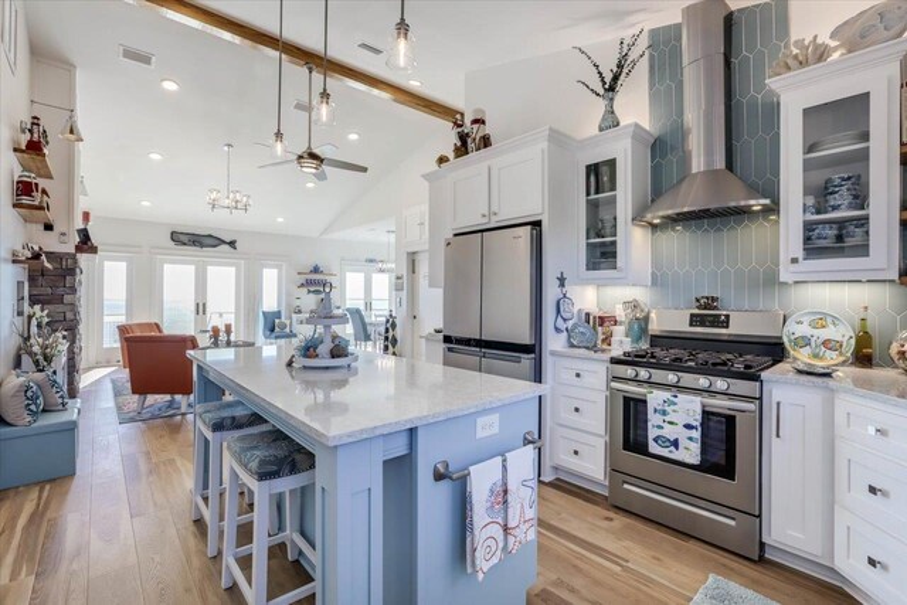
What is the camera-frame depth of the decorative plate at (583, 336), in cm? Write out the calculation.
Edges: (567, 334), (597, 334)
True size parallel to the image plane ≈ 21.2 cm
Apparent size = 597 - 567 = 30 px
Focal length ≈ 430 px
Depth = focal length · true size / apparent size = 430 · 21.2 / 30 = 303.9 cm
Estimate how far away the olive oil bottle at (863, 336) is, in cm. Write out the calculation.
Edges: (864, 305), (864, 367)
True size parallel to the image plane ≈ 31.8 cm
Apparent size = 367 - 305 = 62 px
Depth = focal length · true size / apparent size = 430 · 31.8 / 62 = 220.5 cm
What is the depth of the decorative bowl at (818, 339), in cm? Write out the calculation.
Edges: (782, 337), (854, 338)
True size parallel to the image plane ≈ 36.3 cm
Apparent size = √((854 - 782)² + (338 - 337)²) = 72 px
Depth = focal length · true size / apparent size = 430 · 36.3 / 72 = 216.8 cm
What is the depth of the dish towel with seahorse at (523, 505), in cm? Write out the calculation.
Edges: (520, 448), (520, 547)
True size parallel to the image plane ≈ 36.5 cm
Apparent size = 547 - 448 = 99 px
Depth = focal length · true size / apparent size = 430 · 36.5 / 99 = 158.5 cm
